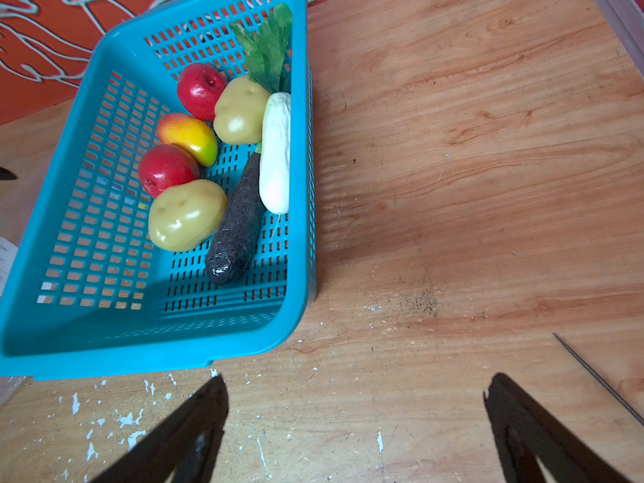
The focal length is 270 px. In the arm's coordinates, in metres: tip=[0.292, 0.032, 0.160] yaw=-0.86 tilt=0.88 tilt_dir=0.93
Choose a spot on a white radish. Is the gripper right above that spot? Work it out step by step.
White radish: at (275, 149)
Where the gripper would land: (402, 364)
Error right in the picture ≈ -0.107 m
Error up in the picture ≈ 0.186 m
Picture right, in the arm's axes = (cos(yaw), sin(yaw)) = (cos(-0.86), sin(-0.86)) = (0.652, -0.758)
Picture up, in the arm's axes = (-sin(yaw), cos(yaw)) = (0.758, 0.652)
Move = error right × picture right + error up × picture up = -0.107 × (0.652, -0.758) + 0.186 × (0.758, 0.652) = (0.071, 0.202) m
Goal = tip + move = (0.292, 0.032) + (0.071, 0.202) = (0.363, 0.234) m
Length of the move = √(0.071² + 0.202²) = 0.214 m
Lined up (within 0.02 m)? 0.214 ≥ 0.02, so no
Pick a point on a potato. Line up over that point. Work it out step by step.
Potato: at (187, 210)
Where the gripper would land: (402, 364)
Error right in the picture ≈ -0.196 m
Error up in the picture ≈ 0.133 m
Picture right, in the arm's axes = (cos(yaw), sin(yaw)) = (cos(-0.86), sin(-0.86)) = (0.652, -0.758)
Picture up, in the arm's axes = (-sin(yaw), cos(yaw)) = (0.758, 0.652)
Move = error right × picture right + error up × picture up = -0.196 × (0.652, -0.758) + 0.133 × (0.758, 0.652) = (-0.027, 0.235) m
Goal = tip + move = (0.292, 0.032) + (-0.027, 0.235) = (0.265, 0.267) m
Length of the move = √((-0.027)² + 0.235²) = 0.237 m
Already lined up (within 0.02 m)? 0.237 ≥ 0.02, so no
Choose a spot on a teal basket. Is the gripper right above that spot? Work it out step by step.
Teal basket: at (112, 306)
Where the gripper would land: (402, 364)
Error right in the picture ≈ -0.281 m
Error up in the picture ≈ 0.051 m
Picture right, in the arm's axes = (cos(yaw), sin(yaw)) = (cos(-0.86), sin(-0.86)) = (0.652, -0.758)
Picture up, in the arm's axes = (-sin(yaw), cos(yaw)) = (0.758, 0.652)
Move = error right × picture right + error up × picture up = -0.281 × (0.652, -0.758) + 0.051 × (0.758, 0.652) = (-0.145, 0.246) m
Goal = tip + move = (0.292, 0.032) + (-0.145, 0.246) = (0.147, 0.278) m
Length of the move = √((-0.145)² + 0.246²) = 0.286 m
Lined up (within 0.02 m)? 0.286 ≥ 0.02, so no
